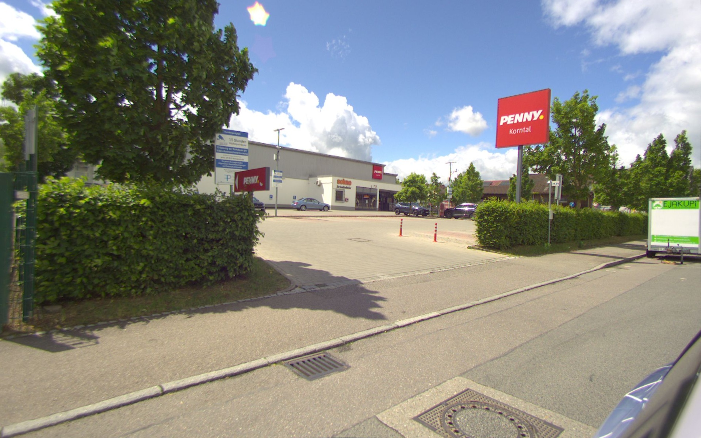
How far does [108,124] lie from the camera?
6.31m

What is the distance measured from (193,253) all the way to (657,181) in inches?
1534

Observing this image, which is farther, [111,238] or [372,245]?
[372,245]

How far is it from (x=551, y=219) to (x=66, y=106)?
1672 centimetres

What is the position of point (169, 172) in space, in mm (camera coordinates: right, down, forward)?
(-3877, -907, 7974)

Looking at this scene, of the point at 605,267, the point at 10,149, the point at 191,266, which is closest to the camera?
the point at 191,266

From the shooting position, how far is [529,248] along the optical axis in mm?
13463

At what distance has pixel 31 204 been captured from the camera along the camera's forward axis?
4298mm

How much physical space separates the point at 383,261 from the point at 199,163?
16.6 ft

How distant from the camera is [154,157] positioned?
708cm

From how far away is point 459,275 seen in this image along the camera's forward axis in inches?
335

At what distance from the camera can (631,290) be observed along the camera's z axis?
7.51 metres

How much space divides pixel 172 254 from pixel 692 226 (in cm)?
1720

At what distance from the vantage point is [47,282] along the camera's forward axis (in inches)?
183

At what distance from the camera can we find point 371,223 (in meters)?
22.9

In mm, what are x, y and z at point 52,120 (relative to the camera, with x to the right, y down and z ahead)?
(-5653, -1741, 6985)

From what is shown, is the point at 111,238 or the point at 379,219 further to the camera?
the point at 379,219

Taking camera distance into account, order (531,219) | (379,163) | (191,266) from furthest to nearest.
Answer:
1. (379,163)
2. (531,219)
3. (191,266)

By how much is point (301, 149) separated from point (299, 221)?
27.7 meters

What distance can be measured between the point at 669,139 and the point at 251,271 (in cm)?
4025

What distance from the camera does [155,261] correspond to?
586 cm

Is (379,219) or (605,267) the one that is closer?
(605,267)

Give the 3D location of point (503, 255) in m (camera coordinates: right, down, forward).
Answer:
(5.15, 1.29, 11.84)
